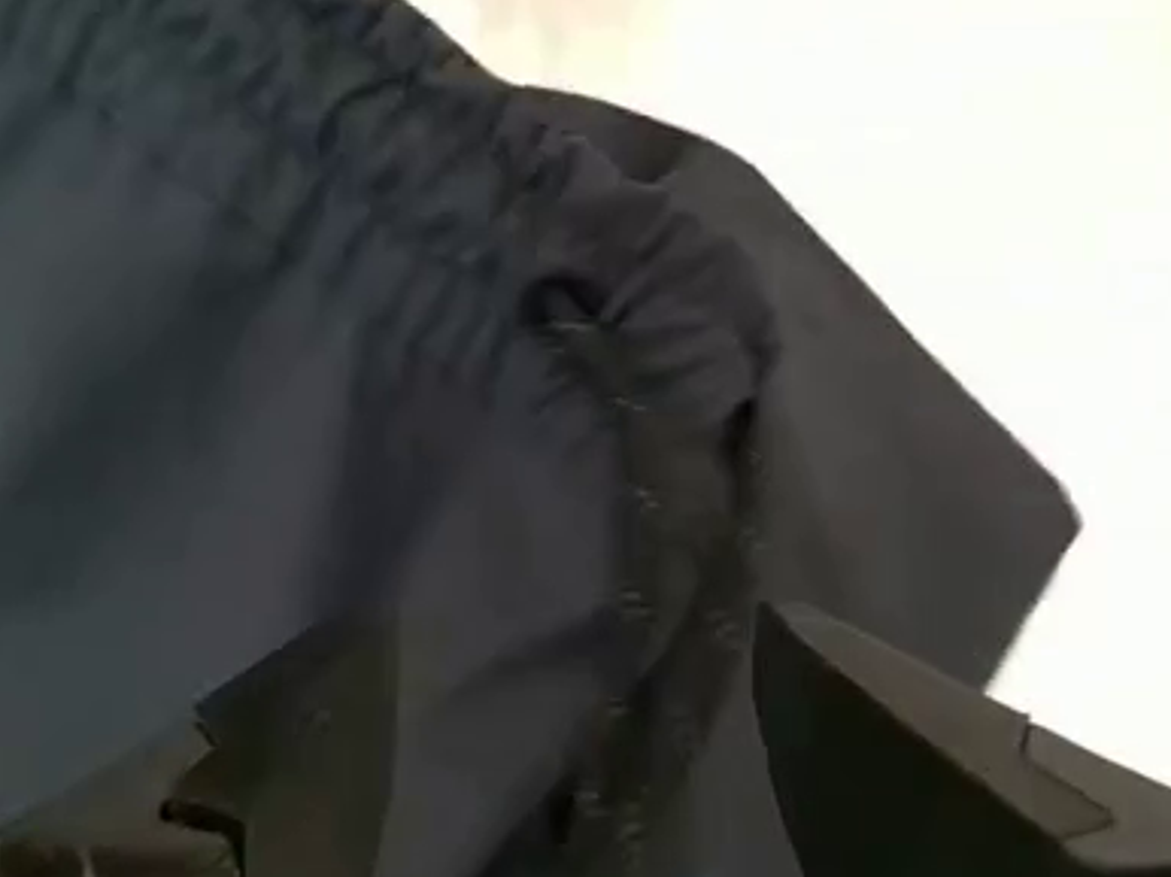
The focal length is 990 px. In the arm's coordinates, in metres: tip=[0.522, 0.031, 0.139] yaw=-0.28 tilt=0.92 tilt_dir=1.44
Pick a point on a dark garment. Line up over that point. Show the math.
Dark garment: at (168, 332)
Where the gripper would land: (636, 851)
Gap right in the picture ≈ -0.084 m
Gap up in the picture ≈ 0.087 m
Picture right, in the arm's axes = (cos(yaw), sin(yaw)) = (cos(-0.28), sin(-0.28)) = (0.961, -0.276)
Picture up, in the arm's axes = (-sin(yaw), cos(yaw)) = (0.276, 0.961)
Move = gap right * picture right + gap up * picture up = -0.084 * (0.961, -0.276) + 0.087 * (0.276, 0.961) = (-0.057, 0.107) m
Goal = tip + move = (0.522, 0.031) + (-0.057, 0.107) = (0.465, 0.138) m
Length of the move = sqrt((-0.057)^2 + 0.107^2) = 0.121 m
Already lined up (within 0.02 m)? 0.121 >= 0.02, so no
